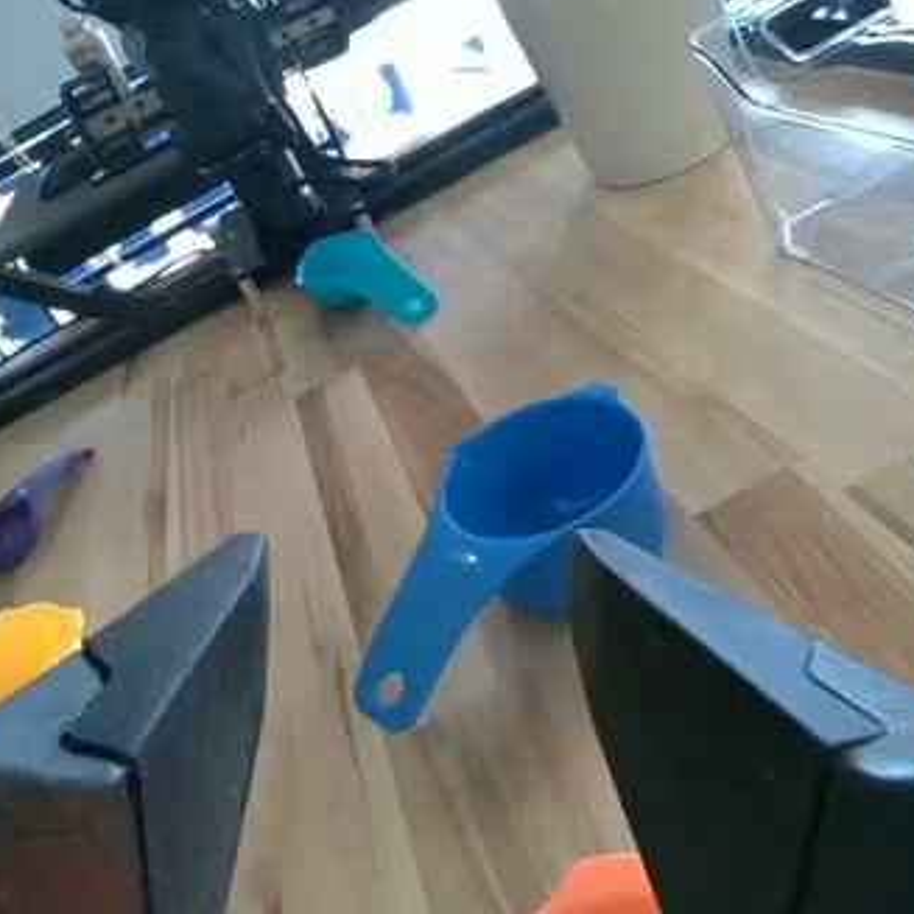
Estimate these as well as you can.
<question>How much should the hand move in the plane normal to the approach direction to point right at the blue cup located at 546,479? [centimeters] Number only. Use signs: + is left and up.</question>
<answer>[-6.7, -9.1]</answer>
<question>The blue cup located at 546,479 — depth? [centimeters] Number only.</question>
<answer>35.0</answer>
